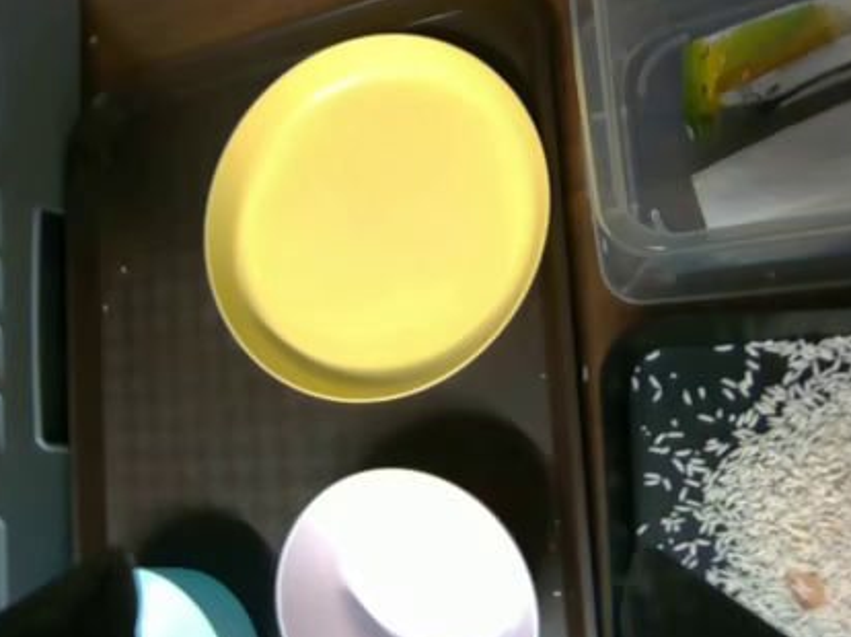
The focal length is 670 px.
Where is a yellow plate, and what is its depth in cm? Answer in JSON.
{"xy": [377, 202], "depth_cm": 34.9}
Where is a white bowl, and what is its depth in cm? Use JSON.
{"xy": [405, 592], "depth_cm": 32.7}
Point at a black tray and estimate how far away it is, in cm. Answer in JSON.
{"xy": [200, 438], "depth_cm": 38.7}
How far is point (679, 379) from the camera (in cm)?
29.2
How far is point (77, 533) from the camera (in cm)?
40.7
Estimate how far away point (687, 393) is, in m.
0.291
